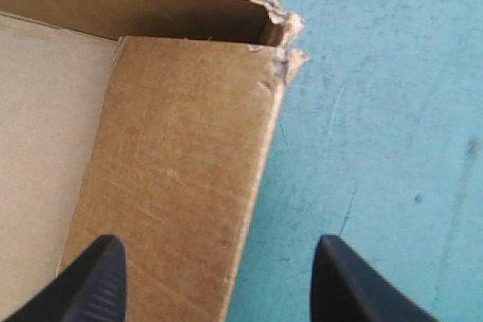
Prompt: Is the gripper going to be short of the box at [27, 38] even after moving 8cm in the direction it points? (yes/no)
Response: Yes

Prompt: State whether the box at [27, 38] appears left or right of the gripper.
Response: Left, that's it.

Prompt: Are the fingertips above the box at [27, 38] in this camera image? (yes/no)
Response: No.

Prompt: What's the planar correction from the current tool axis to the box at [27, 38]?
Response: Move 9.4cm left and 2.6cm up.

